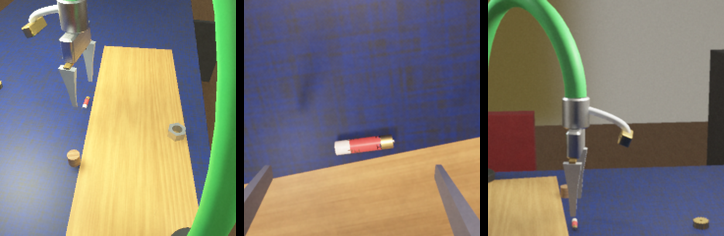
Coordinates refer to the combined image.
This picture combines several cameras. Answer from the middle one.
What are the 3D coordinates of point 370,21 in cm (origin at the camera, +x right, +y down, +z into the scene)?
(0.6, -6.4, 17.6)

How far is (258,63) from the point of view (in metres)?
0.188

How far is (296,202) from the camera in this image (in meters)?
0.237

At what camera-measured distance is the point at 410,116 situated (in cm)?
20.3

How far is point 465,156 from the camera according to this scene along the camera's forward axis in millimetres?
217

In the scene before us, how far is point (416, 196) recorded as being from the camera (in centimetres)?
23.3

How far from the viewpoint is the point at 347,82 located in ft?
0.633

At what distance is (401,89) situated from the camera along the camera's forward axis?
0.639 ft

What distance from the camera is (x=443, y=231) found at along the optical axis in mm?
249

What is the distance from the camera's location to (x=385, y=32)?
0.585ft
